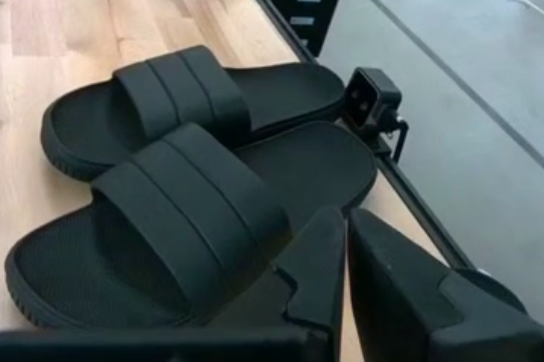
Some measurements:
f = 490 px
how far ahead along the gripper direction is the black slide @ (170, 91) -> 9.3 in
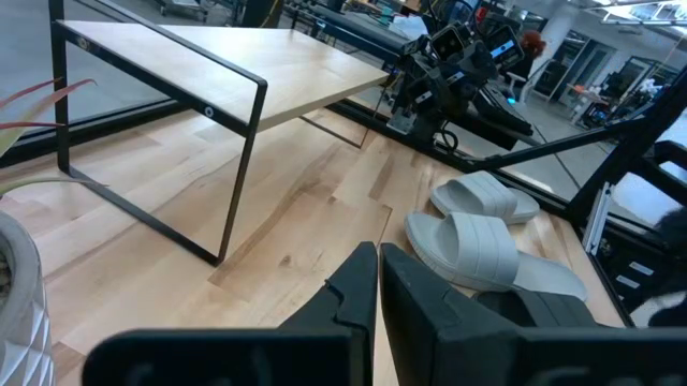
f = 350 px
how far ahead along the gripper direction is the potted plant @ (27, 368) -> 0.6 in
